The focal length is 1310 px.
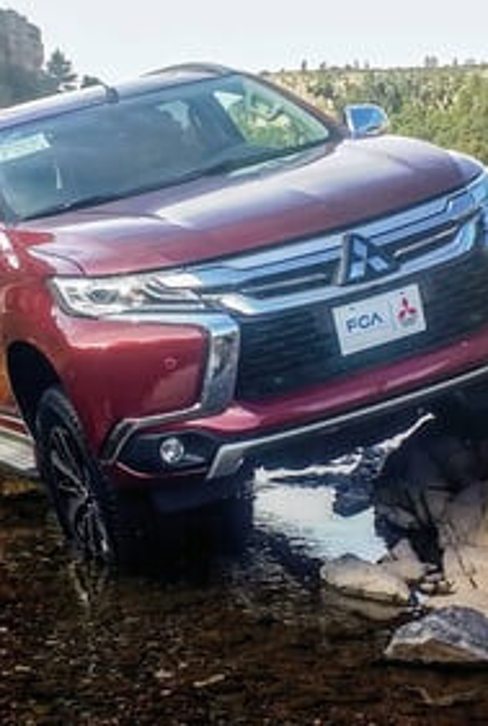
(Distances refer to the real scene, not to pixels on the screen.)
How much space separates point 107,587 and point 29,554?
83 cm

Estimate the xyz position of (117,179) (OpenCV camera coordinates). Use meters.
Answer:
(-0.60, -0.88, 6.25)

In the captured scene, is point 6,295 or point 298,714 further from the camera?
point 6,295

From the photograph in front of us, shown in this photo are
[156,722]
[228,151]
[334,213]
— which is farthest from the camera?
[228,151]

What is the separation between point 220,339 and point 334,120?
8.12 feet

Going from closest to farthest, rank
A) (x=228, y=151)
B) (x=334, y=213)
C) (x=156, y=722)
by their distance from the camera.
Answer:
(x=156, y=722) → (x=334, y=213) → (x=228, y=151)

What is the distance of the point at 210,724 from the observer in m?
4.20

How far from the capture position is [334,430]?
510cm

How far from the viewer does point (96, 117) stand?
6745mm

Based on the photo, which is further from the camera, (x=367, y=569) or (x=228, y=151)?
(x=228, y=151)

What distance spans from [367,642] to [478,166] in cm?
220

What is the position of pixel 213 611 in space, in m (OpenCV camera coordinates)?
(-0.13, 1.00, 5.32)

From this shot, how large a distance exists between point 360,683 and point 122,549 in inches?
55.6

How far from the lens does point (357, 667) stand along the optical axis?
4631mm

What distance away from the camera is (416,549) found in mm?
6146

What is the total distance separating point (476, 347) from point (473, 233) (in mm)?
478

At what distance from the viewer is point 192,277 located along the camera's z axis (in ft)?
16.3

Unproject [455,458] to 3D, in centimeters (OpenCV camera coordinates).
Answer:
(99, 45, 621)

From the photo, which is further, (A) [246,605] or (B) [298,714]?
(A) [246,605]

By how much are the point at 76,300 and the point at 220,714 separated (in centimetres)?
176

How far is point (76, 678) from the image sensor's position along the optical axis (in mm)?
4654

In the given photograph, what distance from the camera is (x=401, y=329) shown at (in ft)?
17.1

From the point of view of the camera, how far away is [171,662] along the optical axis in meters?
4.77
